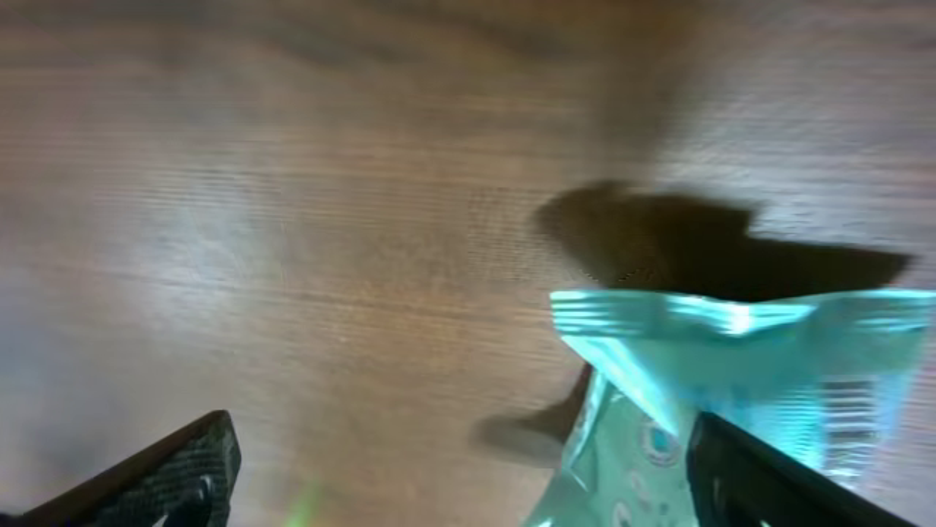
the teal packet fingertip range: 76 mm
